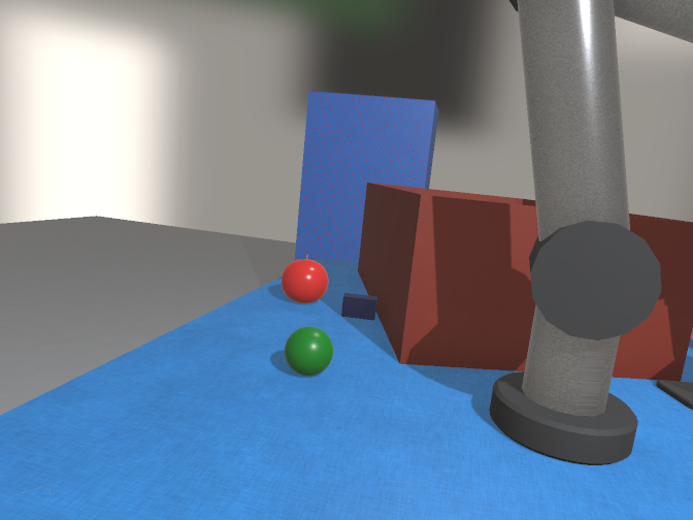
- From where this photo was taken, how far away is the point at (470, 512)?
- about 365 millimeters
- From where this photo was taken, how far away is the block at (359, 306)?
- about 829 millimeters
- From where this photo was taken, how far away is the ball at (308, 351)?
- about 554 millimeters
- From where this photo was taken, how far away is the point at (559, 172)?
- about 445 millimeters
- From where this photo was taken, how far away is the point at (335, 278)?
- about 1134 millimeters
